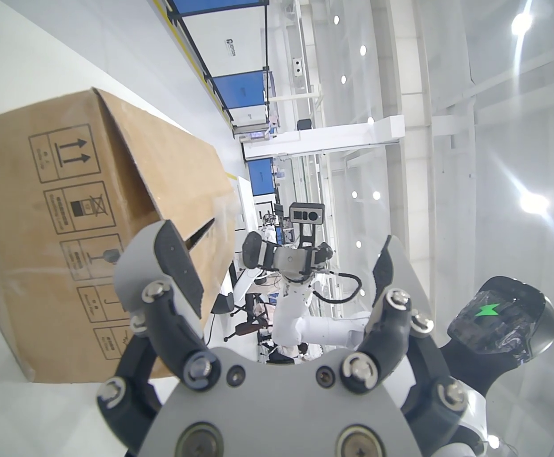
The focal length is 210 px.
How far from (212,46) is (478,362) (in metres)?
3.883

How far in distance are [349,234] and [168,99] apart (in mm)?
5898

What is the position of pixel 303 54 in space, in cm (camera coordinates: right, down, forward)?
(66.5, -444.1, 521.4)

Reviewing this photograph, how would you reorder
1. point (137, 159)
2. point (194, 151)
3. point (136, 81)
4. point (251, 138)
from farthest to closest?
1. point (251, 138)
2. point (136, 81)
3. point (194, 151)
4. point (137, 159)

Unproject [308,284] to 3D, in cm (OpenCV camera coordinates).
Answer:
(6.6, 11.4, 43.6)

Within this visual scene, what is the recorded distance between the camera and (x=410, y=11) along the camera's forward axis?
11.878 ft

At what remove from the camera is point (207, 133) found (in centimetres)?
328.9

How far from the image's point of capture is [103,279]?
160 mm

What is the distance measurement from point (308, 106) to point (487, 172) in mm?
4387

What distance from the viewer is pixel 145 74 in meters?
1.710

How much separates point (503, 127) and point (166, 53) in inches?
188.98

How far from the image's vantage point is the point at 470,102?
3.335m

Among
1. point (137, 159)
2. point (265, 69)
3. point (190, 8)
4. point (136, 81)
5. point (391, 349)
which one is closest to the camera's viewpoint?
point (391, 349)

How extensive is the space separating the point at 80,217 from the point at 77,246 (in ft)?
0.076

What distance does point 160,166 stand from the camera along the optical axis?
17.8 centimetres

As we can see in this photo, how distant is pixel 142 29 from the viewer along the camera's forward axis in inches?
66.30

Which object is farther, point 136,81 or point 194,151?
point 136,81

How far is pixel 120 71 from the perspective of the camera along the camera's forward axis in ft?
4.490

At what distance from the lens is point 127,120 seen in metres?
0.153

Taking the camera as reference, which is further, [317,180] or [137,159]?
[317,180]

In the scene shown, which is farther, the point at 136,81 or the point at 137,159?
the point at 136,81

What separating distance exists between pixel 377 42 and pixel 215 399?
20.338 ft

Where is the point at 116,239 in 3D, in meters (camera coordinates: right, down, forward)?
(-0.117, 0.008, 0.153)
